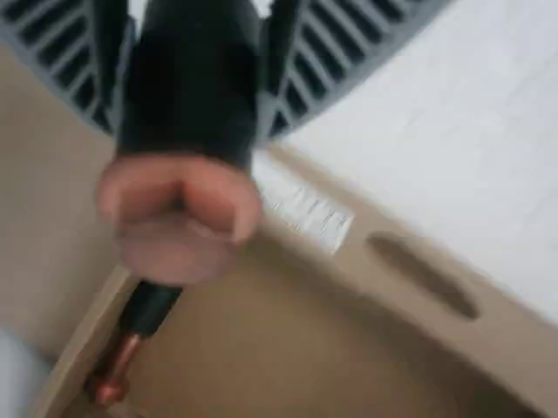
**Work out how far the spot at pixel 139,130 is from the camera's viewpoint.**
2.7 in

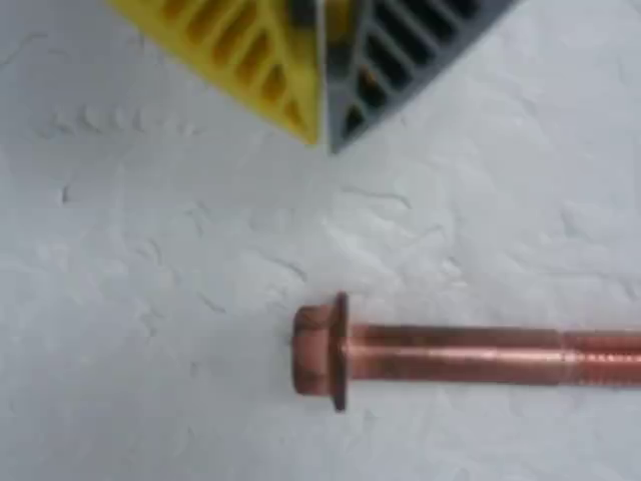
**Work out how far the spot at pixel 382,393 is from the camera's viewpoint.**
5.9 in

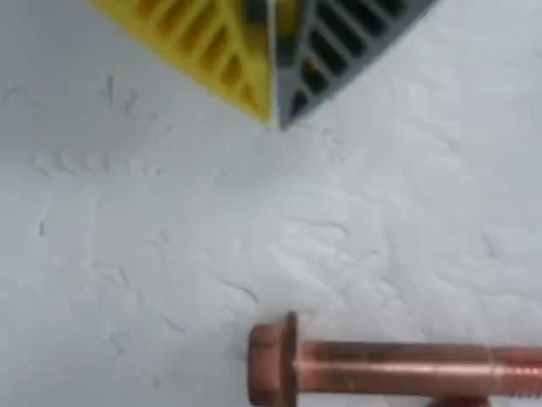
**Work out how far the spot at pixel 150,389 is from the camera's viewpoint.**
5.6 in

